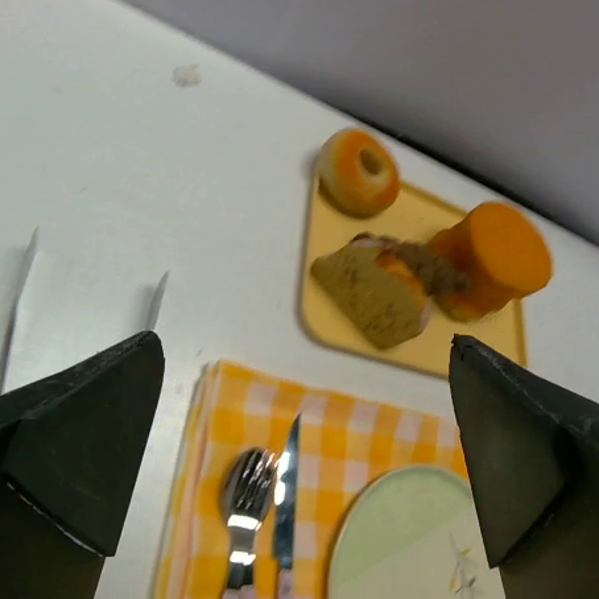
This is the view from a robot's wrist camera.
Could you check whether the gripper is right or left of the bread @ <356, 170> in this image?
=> left
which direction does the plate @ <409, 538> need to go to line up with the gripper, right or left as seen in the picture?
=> left
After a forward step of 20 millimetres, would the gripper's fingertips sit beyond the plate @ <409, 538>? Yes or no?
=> no
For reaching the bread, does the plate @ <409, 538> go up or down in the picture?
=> up
